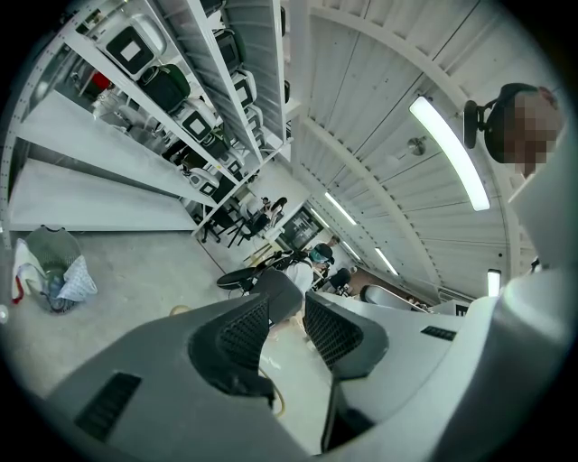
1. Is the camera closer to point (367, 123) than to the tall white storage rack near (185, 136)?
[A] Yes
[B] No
[B]
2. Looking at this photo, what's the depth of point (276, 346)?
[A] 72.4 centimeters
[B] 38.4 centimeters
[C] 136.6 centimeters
[C]
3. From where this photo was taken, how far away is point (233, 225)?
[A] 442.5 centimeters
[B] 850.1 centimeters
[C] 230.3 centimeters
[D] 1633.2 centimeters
[C]
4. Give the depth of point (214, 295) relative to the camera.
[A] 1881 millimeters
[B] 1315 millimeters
[B]
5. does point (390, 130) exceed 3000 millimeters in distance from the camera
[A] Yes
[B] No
[B]
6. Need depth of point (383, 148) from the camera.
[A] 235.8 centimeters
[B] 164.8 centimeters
[B]
